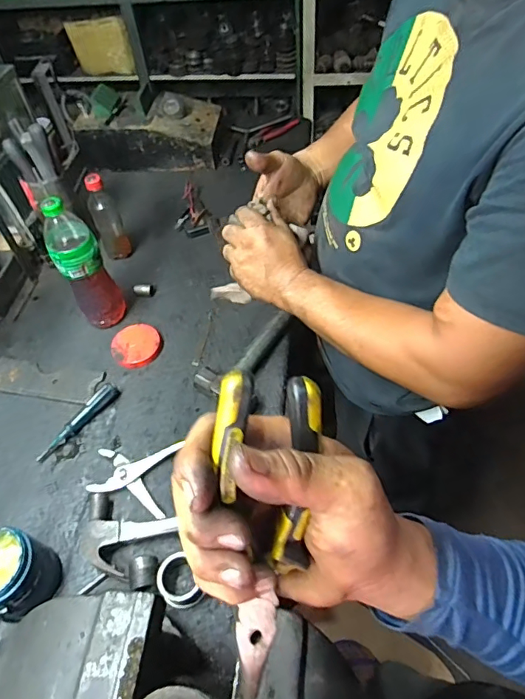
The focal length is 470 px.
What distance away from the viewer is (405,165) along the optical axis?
492mm

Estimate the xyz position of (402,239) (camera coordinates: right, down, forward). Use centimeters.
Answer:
(15.6, -12.3, 53.1)

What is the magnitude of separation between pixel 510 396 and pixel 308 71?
1.512 metres

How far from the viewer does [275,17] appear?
1.918m

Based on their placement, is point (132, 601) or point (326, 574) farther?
point (132, 601)

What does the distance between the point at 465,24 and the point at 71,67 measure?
7.196ft

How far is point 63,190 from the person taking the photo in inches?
37.21

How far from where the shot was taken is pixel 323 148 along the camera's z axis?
0.760 metres

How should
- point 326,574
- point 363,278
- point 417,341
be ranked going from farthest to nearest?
point 363,278 > point 417,341 > point 326,574

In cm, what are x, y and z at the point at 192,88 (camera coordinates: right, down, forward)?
(-30.9, -115.4, 209.6)

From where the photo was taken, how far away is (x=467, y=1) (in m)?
0.459

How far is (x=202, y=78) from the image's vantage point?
206.8cm

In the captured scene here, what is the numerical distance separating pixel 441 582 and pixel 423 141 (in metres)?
0.395

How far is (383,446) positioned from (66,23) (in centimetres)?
216.5

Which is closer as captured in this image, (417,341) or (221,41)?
(417,341)

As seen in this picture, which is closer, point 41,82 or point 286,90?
point 41,82

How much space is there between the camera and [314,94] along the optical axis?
70.95 inches

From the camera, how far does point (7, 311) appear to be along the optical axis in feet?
3.223

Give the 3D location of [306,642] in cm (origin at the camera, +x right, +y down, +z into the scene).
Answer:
(3.4, 23.1, 37.3)

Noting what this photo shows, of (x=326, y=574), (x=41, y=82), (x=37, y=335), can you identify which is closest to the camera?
(x=326, y=574)

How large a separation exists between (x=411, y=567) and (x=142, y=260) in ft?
2.977

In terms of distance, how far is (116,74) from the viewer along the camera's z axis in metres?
2.092

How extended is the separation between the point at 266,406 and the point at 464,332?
43.2 centimetres
